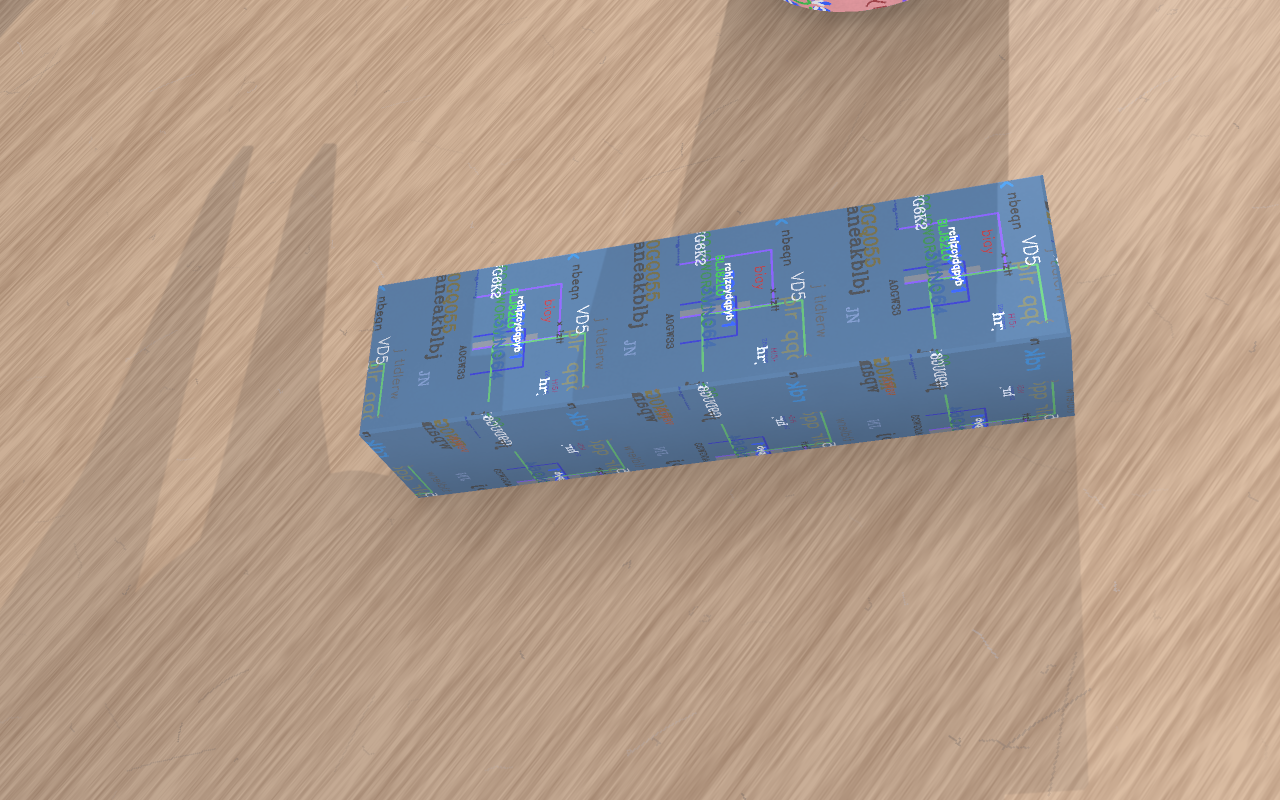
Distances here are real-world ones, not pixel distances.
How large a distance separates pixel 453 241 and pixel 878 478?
0.16 m

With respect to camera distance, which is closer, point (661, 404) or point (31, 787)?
point (661, 404)

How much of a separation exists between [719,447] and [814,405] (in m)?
0.03

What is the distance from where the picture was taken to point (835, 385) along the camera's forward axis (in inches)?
13.23

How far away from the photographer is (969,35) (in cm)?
41.9

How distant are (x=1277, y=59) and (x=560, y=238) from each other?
208 millimetres

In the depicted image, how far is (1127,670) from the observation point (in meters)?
0.31

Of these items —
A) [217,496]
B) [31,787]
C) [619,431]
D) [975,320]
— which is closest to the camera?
[975,320]

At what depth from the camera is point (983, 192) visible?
1.122ft

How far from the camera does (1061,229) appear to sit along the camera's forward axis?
376mm

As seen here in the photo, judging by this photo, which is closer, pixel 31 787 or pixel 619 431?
pixel 619 431

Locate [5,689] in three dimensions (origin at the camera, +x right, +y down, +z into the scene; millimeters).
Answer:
(-181, 83, 399)

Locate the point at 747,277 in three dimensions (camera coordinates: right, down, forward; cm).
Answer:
(2.7, -3.1, 34.9)

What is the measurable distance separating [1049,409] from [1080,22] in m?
0.13

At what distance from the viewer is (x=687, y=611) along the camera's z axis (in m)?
0.35

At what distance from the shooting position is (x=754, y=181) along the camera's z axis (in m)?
0.41

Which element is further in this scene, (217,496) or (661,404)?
(217,496)

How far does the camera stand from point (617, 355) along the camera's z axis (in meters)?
0.35

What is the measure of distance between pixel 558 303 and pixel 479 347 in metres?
0.02

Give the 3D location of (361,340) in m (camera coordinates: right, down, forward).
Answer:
(-0.085, -0.018, 0.427)

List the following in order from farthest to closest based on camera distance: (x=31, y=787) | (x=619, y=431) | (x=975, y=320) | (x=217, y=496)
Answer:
1. (x=217, y=496)
2. (x=31, y=787)
3. (x=619, y=431)
4. (x=975, y=320)

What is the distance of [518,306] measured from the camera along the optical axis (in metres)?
0.36

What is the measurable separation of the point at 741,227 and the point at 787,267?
19mm
